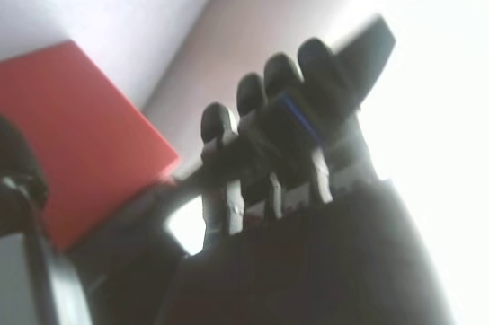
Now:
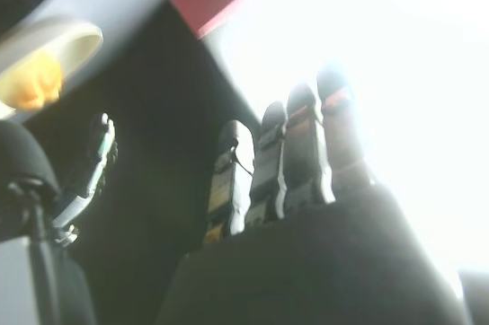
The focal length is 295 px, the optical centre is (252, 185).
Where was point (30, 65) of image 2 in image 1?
out of view
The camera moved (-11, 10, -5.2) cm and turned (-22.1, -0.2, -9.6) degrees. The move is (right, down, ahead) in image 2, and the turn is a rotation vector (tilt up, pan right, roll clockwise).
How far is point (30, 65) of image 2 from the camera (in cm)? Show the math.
In image 1: out of view, so can't triangulate
Depth by eye ≈ 32.4 cm
